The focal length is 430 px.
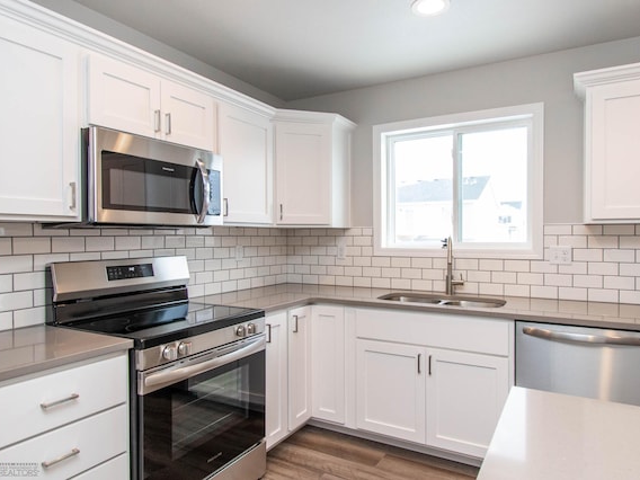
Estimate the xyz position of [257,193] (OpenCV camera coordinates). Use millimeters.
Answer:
(-404, -304, 2818)

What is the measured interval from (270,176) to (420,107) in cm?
118

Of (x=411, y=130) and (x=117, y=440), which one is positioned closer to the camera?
(x=117, y=440)

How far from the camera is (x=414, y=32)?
239 centimetres

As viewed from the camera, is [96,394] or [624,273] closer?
[96,394]

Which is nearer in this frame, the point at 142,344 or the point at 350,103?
the point at 142,344

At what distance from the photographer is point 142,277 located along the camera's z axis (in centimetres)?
232

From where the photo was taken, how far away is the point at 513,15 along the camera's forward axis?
86.6 inches

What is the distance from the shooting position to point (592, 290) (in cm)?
252

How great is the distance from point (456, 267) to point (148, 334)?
2.04 meters

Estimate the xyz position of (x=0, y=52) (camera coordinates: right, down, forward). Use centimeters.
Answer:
(-112, -66, 155)

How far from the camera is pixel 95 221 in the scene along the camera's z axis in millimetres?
1780

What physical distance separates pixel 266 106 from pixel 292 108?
0.84 m

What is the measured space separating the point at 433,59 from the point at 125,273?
2242mm

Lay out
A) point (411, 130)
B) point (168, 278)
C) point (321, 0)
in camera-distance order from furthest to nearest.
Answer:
point (411, 130) → point (168, 278) → point (321, 0)

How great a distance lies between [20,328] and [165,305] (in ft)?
2.20

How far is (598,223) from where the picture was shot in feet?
7.49

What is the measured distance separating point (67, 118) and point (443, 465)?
101 inches

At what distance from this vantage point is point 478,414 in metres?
2.33

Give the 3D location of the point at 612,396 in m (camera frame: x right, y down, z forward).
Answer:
(1.37, 0.73, 1.99)

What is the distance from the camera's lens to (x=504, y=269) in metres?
2.79

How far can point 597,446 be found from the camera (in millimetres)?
831

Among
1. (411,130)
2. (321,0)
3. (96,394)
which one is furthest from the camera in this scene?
(411,130)
